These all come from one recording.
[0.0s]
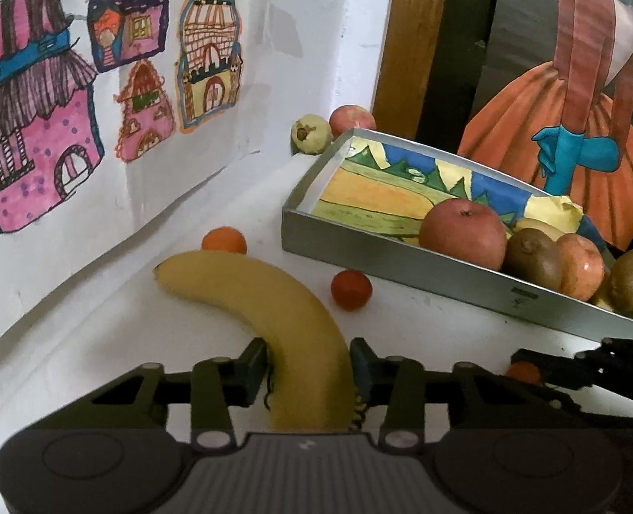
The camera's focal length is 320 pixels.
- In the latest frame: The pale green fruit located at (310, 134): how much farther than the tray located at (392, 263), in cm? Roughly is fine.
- 16 centimetres
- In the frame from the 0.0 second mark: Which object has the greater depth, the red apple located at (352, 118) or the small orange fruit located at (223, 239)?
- The red apple
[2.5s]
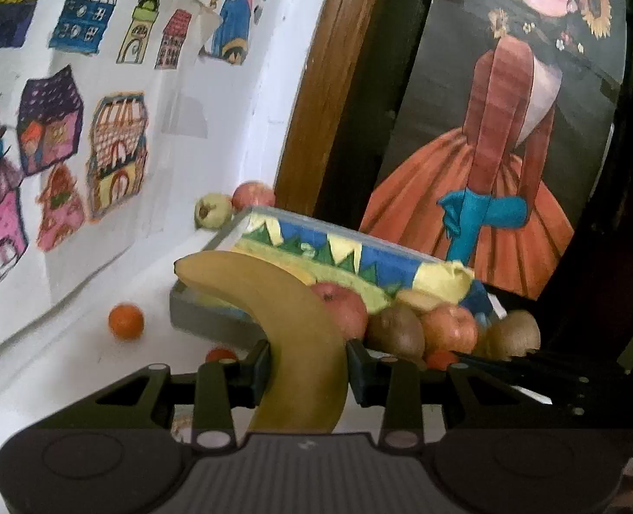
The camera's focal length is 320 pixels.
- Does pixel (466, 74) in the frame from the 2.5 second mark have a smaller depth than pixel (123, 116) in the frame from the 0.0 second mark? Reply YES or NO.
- NO
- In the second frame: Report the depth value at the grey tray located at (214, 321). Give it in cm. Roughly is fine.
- 25 centimetres
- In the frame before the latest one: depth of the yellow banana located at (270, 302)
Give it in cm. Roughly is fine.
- 16 centimetres
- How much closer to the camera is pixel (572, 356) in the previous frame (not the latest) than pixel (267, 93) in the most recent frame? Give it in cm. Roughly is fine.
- 30 centimetres
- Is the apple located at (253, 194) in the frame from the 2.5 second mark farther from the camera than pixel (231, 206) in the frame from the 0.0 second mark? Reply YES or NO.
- YES
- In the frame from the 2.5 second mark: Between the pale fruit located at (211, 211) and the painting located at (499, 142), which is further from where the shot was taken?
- The painting
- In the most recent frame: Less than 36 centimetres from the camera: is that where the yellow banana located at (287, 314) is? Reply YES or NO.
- YES
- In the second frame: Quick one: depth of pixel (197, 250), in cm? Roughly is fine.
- 39 centimetres
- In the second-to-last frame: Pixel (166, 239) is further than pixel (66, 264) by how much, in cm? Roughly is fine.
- 9 centimetres
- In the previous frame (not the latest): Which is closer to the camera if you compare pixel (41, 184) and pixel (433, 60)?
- Pixel (41, 184)
